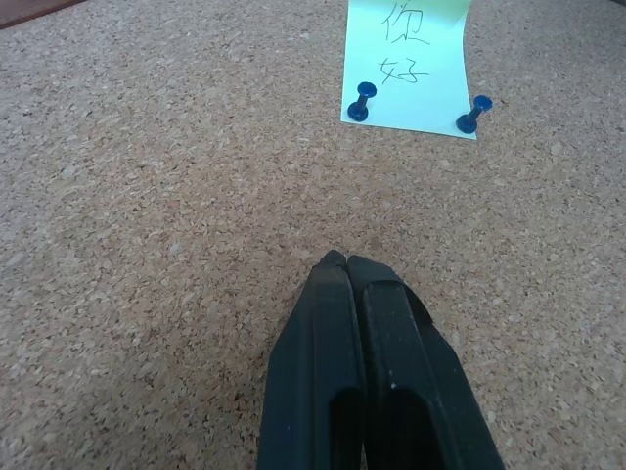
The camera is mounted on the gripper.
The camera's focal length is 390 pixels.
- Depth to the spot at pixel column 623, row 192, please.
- 13.6 centimeters
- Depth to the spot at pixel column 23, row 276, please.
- 9.8 centimeters
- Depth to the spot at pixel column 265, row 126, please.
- 13.5 centimeters
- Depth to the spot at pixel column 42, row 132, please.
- 12.3 centimeters
